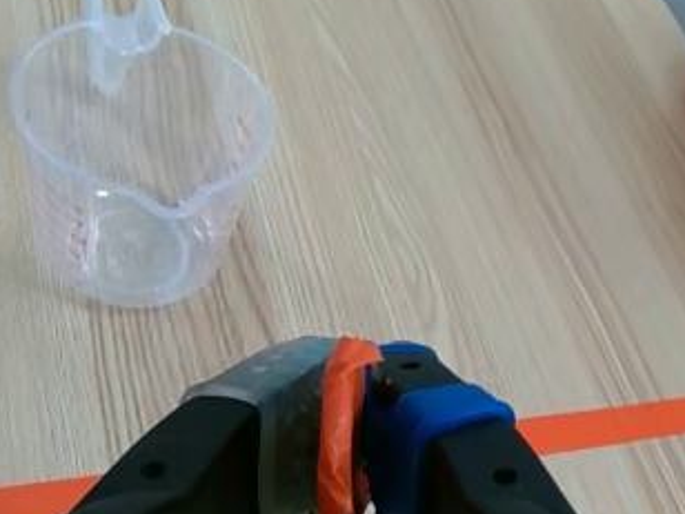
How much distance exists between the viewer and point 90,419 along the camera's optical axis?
34.4 cm

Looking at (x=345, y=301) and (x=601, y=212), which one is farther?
(x=601, y=212)

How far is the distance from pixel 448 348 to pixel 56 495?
0.186m

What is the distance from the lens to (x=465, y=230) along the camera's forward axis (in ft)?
1.545

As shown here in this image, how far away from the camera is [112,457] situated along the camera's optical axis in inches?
13.27

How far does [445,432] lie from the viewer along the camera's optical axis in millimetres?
99

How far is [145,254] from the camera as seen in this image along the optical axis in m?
0.333

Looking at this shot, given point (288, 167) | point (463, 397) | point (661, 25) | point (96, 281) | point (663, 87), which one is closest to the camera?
point (463, 397)

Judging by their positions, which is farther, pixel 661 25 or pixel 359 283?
pixel 661 25

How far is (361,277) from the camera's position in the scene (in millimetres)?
429

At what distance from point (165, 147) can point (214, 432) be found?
1.076 feet

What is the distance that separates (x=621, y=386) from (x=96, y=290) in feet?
0.842

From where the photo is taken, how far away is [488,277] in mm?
454

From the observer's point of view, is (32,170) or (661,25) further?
(661,25)

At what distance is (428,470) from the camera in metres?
0.100

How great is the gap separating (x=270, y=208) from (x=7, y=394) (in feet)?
0.511

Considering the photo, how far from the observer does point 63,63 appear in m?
0.353

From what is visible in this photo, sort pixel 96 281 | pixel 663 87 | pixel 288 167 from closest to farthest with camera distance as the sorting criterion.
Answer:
pixel 96 281, pixel 288 167, pixel 663 87

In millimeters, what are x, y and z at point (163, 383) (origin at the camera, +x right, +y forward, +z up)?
(-73, 363, -53)

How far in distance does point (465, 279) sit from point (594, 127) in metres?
0.181

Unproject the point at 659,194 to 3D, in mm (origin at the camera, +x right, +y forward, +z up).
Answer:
(201, 543, 40)

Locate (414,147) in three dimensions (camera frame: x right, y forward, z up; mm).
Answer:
(42, 500, 61)

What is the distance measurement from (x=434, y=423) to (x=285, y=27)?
1.511 ft
